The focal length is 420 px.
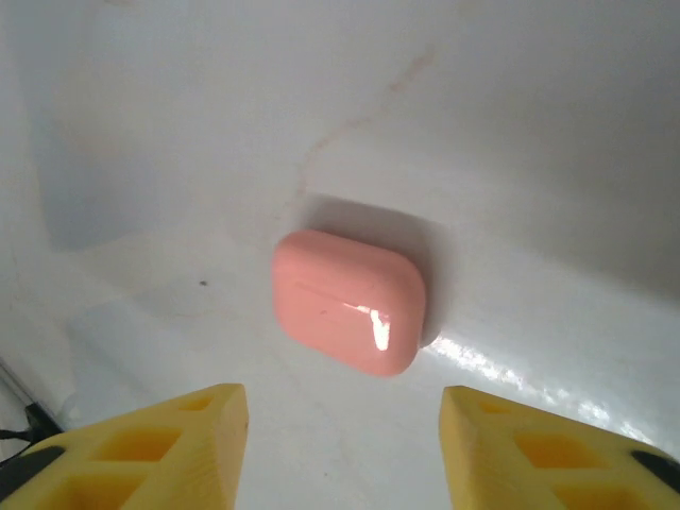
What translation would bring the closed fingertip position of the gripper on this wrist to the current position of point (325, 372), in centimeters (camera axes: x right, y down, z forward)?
(-0.6, 1.7, 8.6)

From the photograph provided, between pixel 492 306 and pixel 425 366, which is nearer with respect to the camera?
pixel 492 306

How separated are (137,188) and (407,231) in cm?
16.5

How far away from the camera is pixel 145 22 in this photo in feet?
0.615

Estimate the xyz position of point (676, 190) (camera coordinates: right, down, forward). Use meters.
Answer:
(0.077, -0.014, 0.094)

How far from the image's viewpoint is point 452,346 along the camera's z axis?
14.0cm

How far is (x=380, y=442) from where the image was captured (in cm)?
17.2

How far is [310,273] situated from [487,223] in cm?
5.8

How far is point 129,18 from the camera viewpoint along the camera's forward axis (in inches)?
7.62

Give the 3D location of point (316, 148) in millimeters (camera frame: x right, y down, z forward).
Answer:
(-7, -38, 150)

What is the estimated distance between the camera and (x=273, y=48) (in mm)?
149

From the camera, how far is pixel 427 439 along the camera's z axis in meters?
0.157

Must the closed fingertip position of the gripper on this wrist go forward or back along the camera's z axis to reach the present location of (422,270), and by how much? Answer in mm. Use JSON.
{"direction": "forward", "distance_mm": 45}

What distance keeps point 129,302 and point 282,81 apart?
195 millimetres

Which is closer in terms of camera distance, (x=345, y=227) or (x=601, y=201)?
(x=601, y=201)

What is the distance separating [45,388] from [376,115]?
513mm

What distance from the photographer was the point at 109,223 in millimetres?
261

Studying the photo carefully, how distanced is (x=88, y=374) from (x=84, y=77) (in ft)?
0.841

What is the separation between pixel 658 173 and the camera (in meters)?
0.095

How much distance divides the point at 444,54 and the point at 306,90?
0.167ft

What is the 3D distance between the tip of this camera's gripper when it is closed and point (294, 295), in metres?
0.059

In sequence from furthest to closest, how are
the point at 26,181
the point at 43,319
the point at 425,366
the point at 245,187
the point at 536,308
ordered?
1. the point at 43,319
2. the point at 26,181
3. the point at 245,187
4. the point at 425,366
5. the point at 536,308

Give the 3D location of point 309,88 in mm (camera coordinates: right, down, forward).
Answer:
(-9, -57, 145)

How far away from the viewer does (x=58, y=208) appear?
0.302 m

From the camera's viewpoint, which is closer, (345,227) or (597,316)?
(597,316)

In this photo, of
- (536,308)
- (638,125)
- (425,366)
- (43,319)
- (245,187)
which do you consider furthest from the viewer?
(43,319)

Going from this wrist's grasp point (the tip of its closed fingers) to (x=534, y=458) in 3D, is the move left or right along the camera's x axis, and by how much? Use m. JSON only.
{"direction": "right", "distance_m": 0.032}
